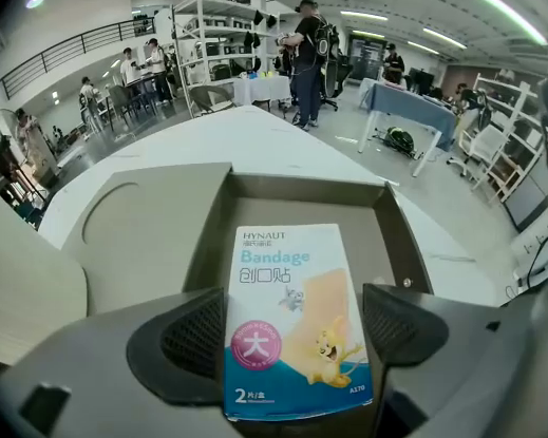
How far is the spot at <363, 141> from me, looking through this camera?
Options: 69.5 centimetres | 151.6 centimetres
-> 151.6 centimetres
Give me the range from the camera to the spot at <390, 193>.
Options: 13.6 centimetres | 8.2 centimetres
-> 13.6 centimetres
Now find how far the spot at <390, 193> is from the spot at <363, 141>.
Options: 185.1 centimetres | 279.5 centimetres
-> 185.1 centimetres
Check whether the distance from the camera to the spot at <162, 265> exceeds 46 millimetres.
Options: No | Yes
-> Yes
